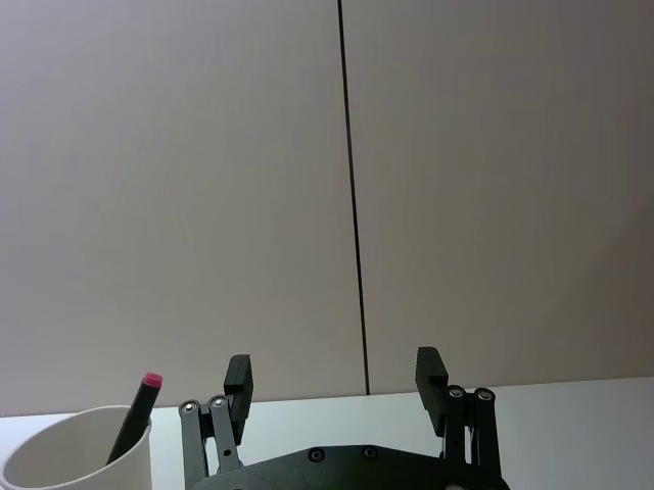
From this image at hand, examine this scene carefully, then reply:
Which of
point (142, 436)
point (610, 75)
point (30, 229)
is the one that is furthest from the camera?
point (30, 229)

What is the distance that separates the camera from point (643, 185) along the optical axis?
439mm

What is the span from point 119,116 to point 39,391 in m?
0.374

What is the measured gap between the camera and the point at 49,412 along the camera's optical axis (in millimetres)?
528

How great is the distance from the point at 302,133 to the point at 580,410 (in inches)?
17.23

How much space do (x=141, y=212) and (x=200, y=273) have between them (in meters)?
0.099

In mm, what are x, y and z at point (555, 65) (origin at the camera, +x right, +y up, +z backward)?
(242, 189, -418)

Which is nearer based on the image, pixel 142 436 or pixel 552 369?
pixel 142 436

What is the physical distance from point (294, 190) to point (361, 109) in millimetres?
115

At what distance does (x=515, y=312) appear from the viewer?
480 mm

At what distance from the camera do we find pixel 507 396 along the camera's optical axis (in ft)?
1.574

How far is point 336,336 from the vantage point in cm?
49.7

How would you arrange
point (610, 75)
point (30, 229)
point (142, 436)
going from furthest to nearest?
point (30, 229)
point (610, 75)
point (142, 436)

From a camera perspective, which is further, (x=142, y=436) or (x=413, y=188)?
(x=413, y=188)

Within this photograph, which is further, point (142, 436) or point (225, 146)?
point (225, 146)

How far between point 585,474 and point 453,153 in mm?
334

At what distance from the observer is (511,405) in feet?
1.518

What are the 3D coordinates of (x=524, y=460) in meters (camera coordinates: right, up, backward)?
(0.193, -0.208, -0.383)

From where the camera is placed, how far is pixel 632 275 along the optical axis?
1.515ft

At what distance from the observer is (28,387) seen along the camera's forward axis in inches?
20.57

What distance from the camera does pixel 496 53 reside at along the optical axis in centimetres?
41.8

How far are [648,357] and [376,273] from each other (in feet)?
1.136

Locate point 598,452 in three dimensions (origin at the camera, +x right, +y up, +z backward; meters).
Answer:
(0.265, -0.201, -0.386)
